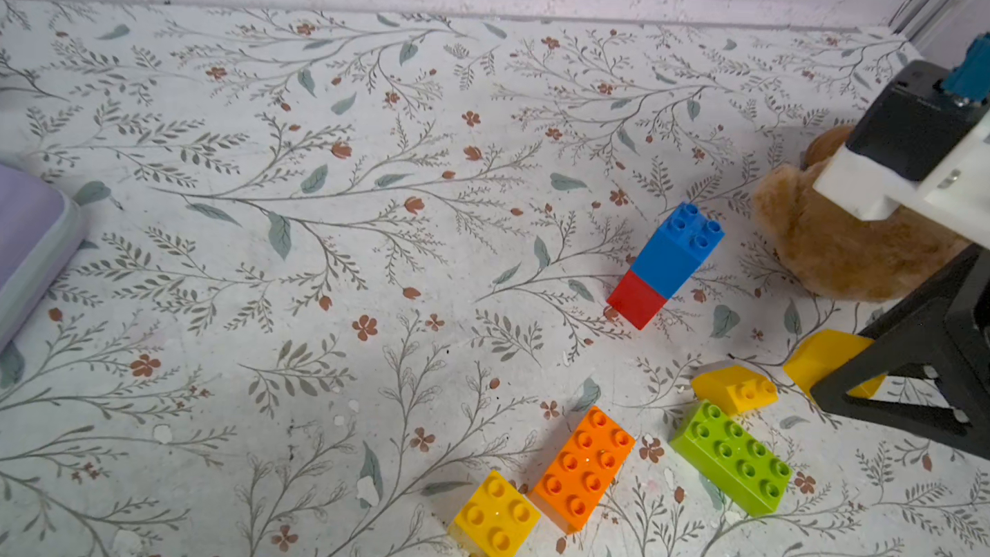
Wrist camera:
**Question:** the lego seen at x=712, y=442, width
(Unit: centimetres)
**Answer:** 3.5 centimetres

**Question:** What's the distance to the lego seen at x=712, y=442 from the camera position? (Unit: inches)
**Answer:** 10.7 inches

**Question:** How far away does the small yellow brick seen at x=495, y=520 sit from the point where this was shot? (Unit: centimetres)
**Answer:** 22.3 centimetres

